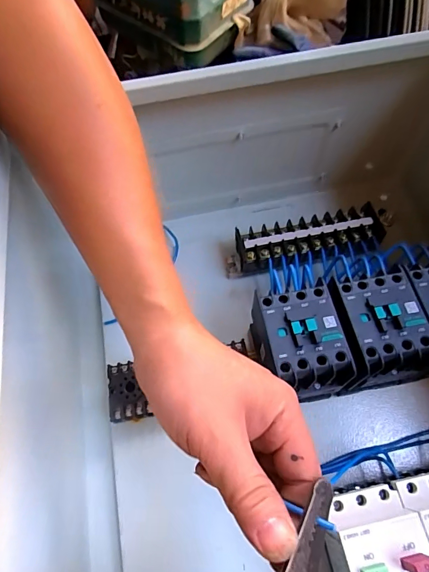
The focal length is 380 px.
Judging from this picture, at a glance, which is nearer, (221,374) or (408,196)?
(221,374)

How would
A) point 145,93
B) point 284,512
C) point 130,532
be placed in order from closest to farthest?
point 284,512
point 145,93
point 130,532

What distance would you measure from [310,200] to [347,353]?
0.824ft

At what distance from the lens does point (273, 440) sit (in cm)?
20.0

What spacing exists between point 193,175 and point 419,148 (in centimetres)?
25.5

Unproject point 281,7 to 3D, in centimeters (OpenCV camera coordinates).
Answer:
(11.8, -49.0, 66.4)

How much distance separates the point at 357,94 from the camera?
1.087 ft

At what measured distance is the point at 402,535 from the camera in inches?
9.53

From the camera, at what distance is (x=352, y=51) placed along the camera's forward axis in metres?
0.282

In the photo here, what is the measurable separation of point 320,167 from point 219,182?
0.116 m

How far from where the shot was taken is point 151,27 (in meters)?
0.660

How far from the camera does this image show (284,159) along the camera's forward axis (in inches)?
15.88

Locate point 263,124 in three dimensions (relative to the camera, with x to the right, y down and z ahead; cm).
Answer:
(4.6, -15.1, 35.2)

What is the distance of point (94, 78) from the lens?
0.674 feet

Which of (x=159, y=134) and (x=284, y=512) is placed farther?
(x=159, y=134)

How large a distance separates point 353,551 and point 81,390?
10.46 inches

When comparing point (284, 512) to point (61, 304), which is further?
point (61, 304)

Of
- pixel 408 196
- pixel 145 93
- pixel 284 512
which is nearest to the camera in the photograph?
pixel 284 512

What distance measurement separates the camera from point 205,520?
311 mm

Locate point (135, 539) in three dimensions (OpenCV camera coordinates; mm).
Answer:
(-65, 209, 310)

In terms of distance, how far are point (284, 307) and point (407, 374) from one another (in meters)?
0.115

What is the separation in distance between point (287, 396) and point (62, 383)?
0.831 ft

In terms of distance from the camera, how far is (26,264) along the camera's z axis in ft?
1.220
